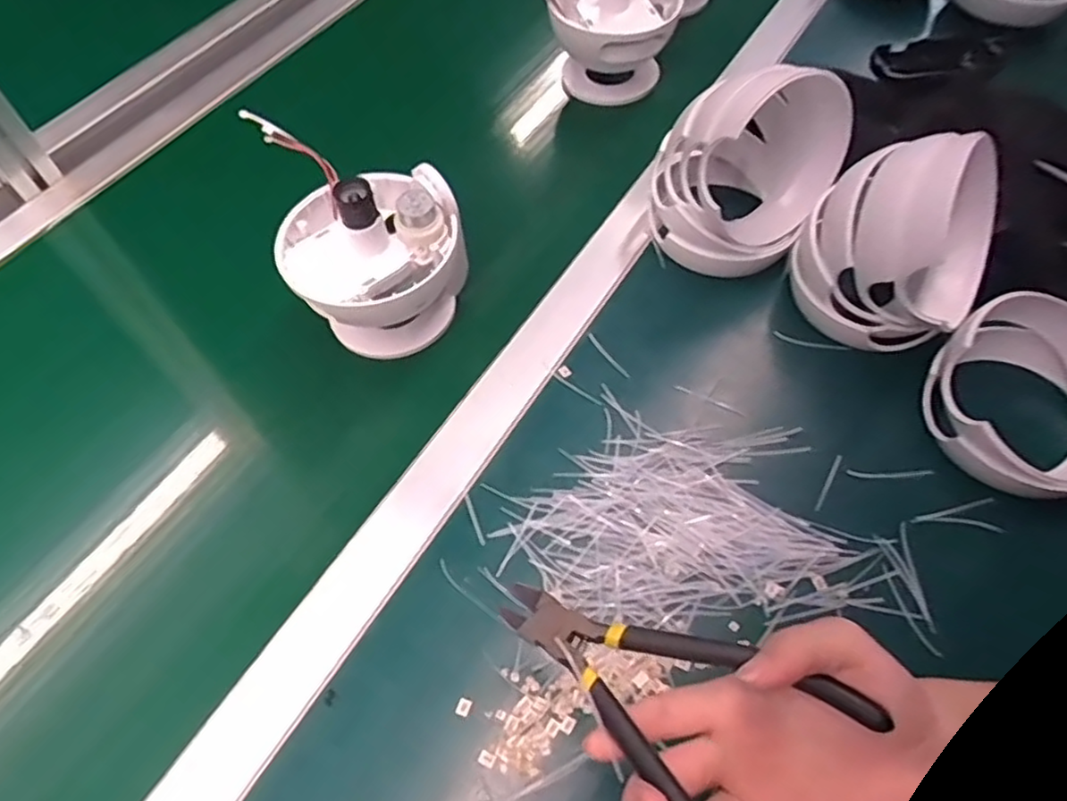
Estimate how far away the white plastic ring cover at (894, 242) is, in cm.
44.4
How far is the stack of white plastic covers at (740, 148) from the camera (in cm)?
48.2
